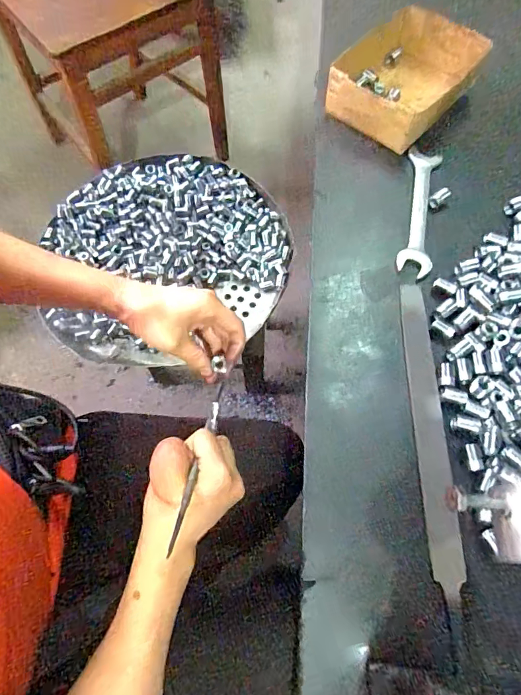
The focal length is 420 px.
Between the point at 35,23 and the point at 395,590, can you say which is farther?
the point at 35,23

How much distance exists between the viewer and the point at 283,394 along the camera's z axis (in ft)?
3.197

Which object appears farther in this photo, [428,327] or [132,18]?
[132,18]

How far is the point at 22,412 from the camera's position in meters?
0.425

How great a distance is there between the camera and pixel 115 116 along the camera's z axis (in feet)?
4.584

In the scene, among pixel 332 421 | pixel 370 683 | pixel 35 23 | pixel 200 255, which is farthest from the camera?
pixel 35 23

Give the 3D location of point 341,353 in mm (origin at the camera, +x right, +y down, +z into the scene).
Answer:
(74, 6, 383)

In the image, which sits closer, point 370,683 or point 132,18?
point 370,683

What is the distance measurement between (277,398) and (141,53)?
81.4 cm

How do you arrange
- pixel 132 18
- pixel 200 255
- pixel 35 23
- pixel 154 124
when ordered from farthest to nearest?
1. pixel 154 124
2. pixel 35 23
3. pixel 132 18
4. pixel 200 255

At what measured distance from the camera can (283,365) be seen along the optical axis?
993 millimetres

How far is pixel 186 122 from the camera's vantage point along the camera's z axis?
1.423 m

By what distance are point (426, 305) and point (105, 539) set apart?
384 millimetres

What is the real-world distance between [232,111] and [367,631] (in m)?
1.654

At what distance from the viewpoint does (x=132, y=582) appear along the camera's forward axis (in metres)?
0.320

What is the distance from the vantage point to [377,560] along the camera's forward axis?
1.021 feet

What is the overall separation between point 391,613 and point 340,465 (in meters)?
0.107

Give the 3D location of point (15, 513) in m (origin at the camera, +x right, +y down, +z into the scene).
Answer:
(-0.220, 0.149, 0.377)

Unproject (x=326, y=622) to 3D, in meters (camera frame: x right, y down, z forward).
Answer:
(0.047, 0.196, 0.300)

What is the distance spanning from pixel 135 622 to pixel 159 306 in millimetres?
247

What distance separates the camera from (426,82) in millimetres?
530

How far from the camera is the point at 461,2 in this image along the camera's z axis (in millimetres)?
760

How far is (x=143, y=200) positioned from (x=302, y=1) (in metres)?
1.346
